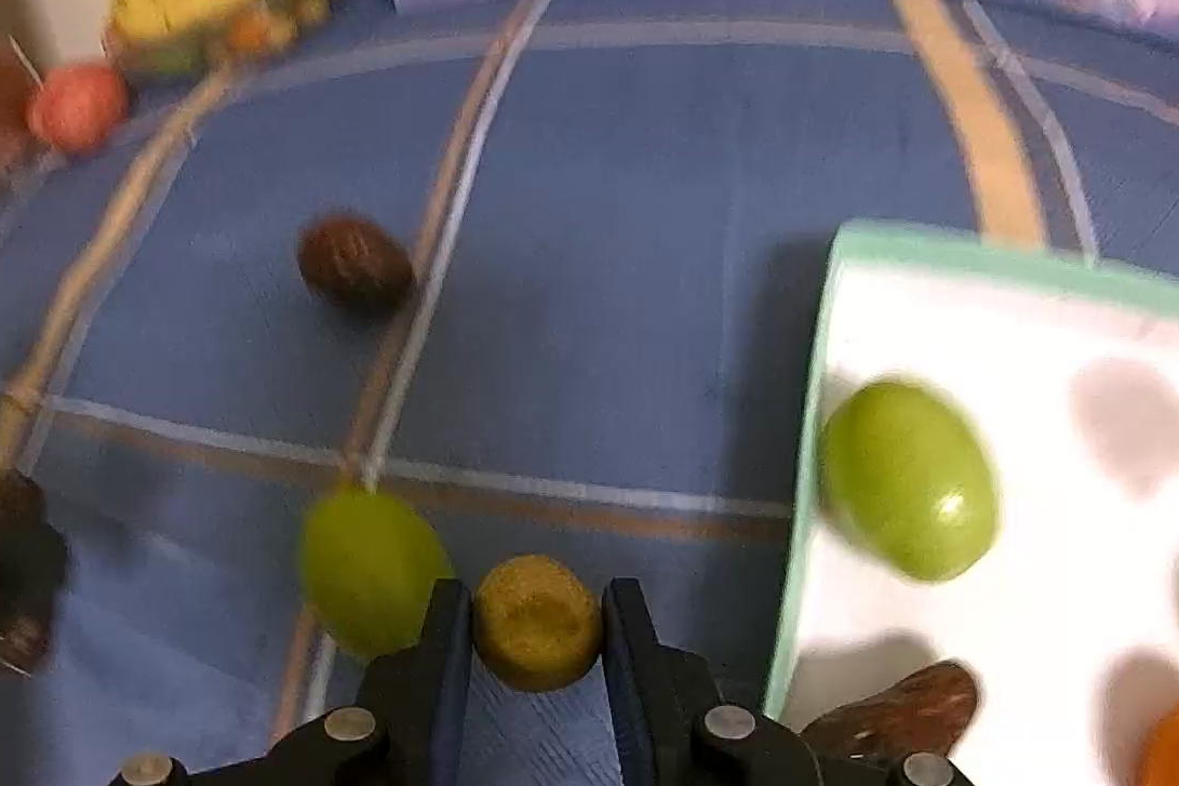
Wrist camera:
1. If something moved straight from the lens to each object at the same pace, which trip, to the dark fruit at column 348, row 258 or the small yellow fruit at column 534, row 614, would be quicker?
the small yellow fruit
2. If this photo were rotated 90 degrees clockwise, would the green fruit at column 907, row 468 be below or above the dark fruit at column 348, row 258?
below
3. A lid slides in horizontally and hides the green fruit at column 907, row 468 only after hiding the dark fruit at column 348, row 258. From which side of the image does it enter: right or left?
left
